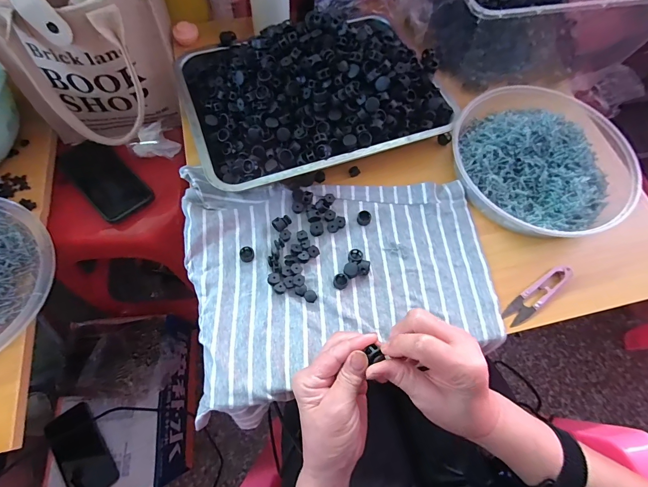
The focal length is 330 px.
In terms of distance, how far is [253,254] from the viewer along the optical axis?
391mm

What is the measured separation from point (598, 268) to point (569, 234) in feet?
0.247

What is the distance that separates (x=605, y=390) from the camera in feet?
2.866

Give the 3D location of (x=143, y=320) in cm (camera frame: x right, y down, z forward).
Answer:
(-37.7, 16.2, 66.3)

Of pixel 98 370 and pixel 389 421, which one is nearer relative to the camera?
pixel 389 421

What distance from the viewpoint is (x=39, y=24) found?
35.8 cm

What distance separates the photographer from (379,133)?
420mm

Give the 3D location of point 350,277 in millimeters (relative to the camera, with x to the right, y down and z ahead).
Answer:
(30, 39, 382)

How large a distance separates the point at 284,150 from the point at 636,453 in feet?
1.698

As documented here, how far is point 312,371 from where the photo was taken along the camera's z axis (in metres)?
0.299

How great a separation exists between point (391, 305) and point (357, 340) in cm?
9.4

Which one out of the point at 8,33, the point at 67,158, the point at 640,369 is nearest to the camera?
the point at 8,33

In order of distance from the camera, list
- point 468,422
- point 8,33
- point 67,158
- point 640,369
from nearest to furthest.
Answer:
point 468,422
point 8,33
point 67,158
point 640,369

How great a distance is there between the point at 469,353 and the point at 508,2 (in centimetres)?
57.3

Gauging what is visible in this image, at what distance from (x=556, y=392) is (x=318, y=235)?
853mm

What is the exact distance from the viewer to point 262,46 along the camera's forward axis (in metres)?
0.409

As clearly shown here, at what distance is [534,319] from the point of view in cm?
37.5

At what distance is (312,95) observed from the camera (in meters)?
0.407

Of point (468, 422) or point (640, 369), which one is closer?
point (468, 422)

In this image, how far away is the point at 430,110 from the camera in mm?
447

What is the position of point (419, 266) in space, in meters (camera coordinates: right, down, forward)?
(0.113, 0.028, 0.398)

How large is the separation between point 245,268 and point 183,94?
26.4 cm

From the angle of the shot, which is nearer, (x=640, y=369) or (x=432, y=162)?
(x=432, y=162)
